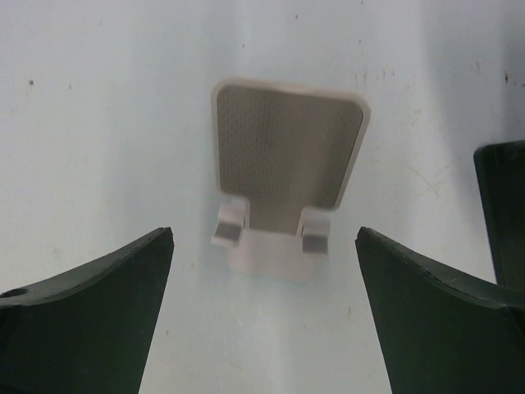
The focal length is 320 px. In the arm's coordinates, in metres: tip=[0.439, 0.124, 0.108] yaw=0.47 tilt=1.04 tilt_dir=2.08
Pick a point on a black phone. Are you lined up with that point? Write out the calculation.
Black phone: at (500, 163)
Where the gripper would land if lowered straight down: (273, 239)
Gap right in the picture ≈ 0.165 m
Gap up in the picture ≈ 0.052 m
Picture right, in the arm's axes = (cos(yaw), sin(yaw)) = (cos(0.47), sin(0.47)) = (0.892, 0.453)
Picture up, in the arm's axes = (-sin(yaw), cos(yaw)) = (-0.453, 0.892)
Move = gap right × picture right + gap up × picture up = 0.165 × (0.892, 0.453) + 0.052 × (-0.453, 0.892) = (0.124, 0.121) m
Goal = tip + move = (0.439, 0.124) + (0.124, 0.121) = (0.563, 0.245) m
Distance to move = √(0.124² + 0.121²) = 0.173 m
Lined up (within 0.02 m)? 0.173 ≥ 0.02, so no
